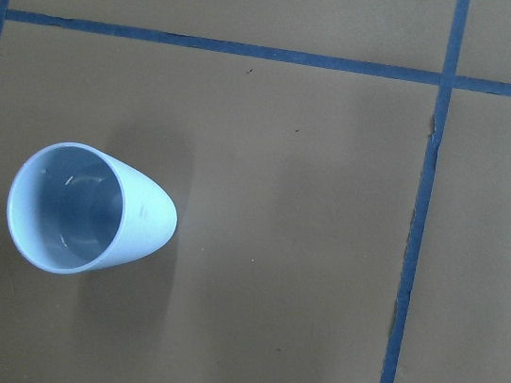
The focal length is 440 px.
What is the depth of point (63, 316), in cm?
36.7
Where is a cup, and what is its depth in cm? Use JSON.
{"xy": [85, 212], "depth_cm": 33.2}
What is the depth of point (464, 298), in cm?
33.1
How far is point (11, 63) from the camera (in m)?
0.388
